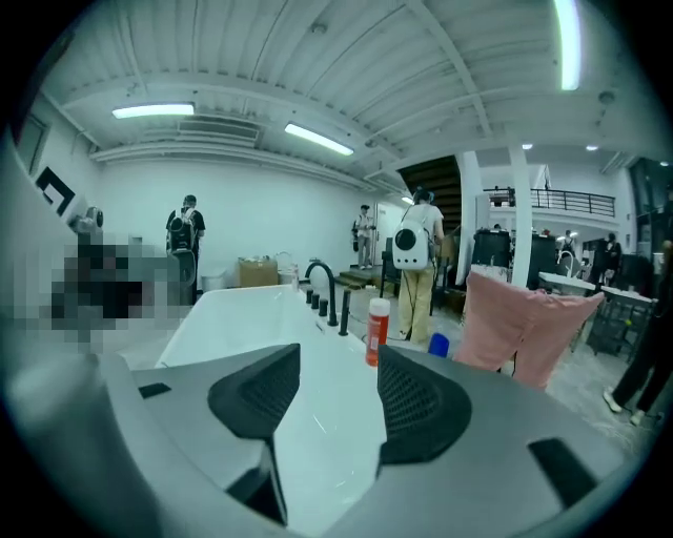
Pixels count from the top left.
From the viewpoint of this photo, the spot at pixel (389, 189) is four hundred thirteen centimetres away.
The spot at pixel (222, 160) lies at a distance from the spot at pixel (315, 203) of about two hundred eighteen centimetres.
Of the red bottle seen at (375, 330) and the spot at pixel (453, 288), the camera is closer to the red bottle seen at (375, 330).
